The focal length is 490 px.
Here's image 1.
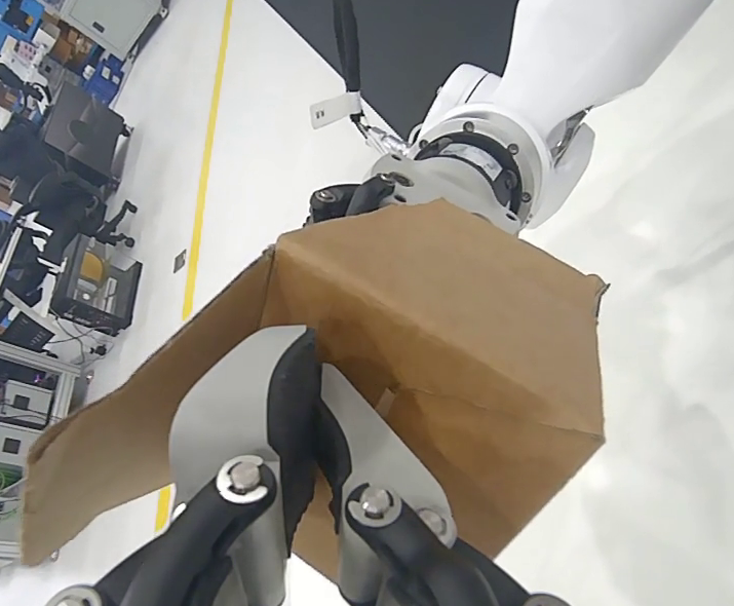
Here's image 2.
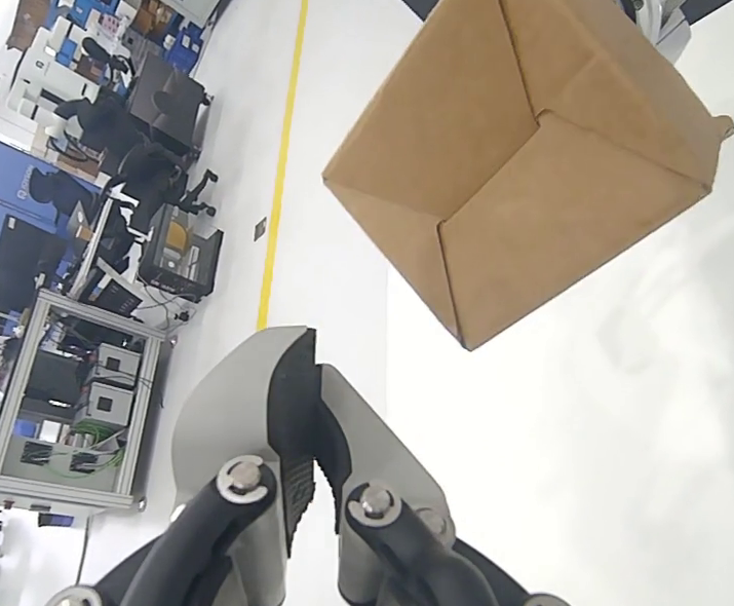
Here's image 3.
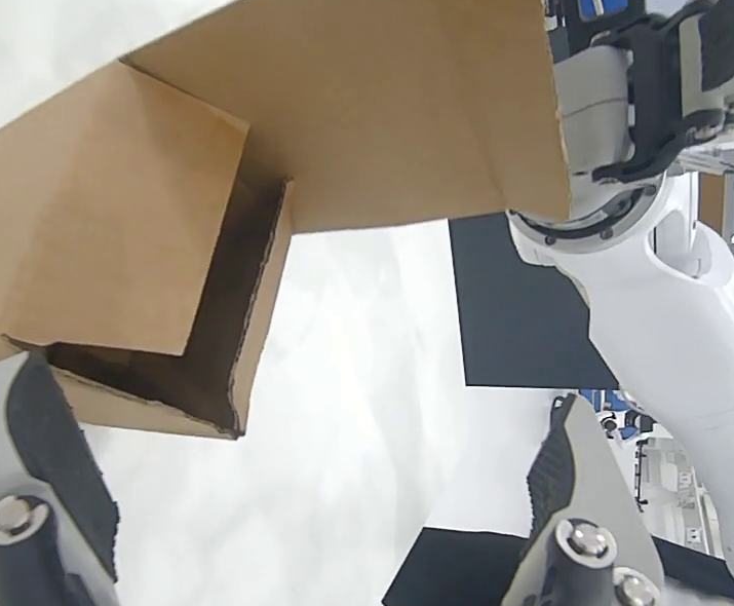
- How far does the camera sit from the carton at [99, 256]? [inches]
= 4.4
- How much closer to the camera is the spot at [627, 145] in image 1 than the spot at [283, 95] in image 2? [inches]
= 107.7
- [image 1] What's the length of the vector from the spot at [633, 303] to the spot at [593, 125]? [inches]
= 7.9
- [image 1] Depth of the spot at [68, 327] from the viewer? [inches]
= 112.6
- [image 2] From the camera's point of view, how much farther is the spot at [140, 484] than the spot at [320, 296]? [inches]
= 29.9
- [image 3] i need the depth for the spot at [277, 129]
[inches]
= 5.5
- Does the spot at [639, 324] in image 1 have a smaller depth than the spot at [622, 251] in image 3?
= no
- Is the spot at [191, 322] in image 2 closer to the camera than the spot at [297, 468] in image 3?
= no
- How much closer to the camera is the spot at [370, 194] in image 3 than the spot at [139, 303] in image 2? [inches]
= 117.0
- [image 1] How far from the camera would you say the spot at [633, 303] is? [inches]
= 17.5
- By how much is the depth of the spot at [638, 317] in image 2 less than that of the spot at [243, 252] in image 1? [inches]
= 69.1
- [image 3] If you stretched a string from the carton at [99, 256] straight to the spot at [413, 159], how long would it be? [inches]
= 3.3
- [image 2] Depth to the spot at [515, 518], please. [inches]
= 19.5
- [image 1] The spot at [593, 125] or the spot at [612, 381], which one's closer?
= spot at [612, 381]
